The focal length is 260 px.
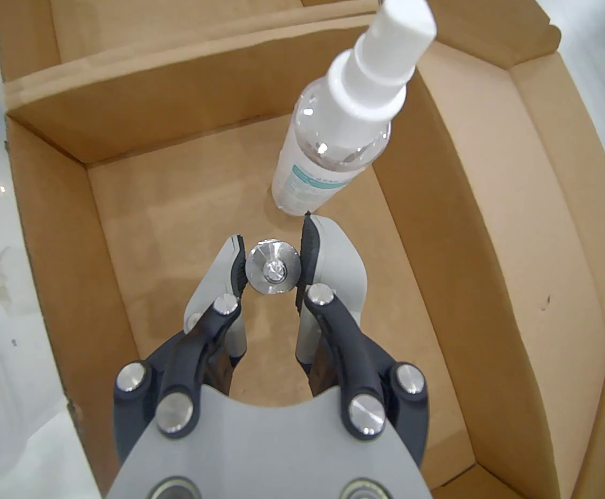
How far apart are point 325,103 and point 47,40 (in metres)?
0.227

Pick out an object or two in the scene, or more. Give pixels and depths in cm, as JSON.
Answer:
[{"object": "spray bottle", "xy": [331, 141], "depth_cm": 9.3}]

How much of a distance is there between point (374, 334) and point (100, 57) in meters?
0.237

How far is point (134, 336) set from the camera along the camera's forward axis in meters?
0.160

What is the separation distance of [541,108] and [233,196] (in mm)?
329

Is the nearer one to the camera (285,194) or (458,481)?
(285,194)

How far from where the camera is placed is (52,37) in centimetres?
15.7

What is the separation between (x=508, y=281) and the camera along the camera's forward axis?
14.4cm

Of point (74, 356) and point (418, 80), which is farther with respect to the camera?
point (418, 80)

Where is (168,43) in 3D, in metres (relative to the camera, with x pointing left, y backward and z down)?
(0.069, -0.117, -0.106)

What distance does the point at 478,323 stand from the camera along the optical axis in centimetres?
16.7

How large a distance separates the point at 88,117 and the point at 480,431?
33.3 centimetres

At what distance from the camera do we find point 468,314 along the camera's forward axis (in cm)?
17.1

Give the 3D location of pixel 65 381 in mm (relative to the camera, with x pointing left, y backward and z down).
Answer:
(97, -95, 55)

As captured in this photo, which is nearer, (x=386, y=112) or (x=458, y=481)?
(x=386, y=112)

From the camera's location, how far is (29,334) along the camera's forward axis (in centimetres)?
8.6

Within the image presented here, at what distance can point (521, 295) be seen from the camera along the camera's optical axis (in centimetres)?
15.0

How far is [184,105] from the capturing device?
148 millimetres
